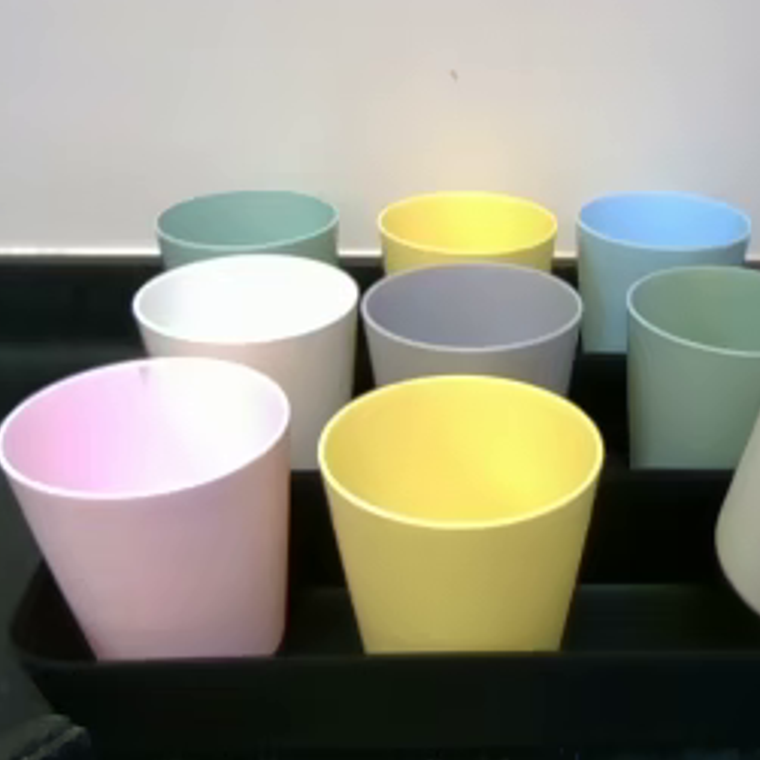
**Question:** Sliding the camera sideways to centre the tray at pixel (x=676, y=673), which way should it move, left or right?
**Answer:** right

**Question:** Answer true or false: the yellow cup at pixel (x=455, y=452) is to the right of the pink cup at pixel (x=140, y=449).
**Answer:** true

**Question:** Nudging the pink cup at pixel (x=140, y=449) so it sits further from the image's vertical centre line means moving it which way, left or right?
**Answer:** left

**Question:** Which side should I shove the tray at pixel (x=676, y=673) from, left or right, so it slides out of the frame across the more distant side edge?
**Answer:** right

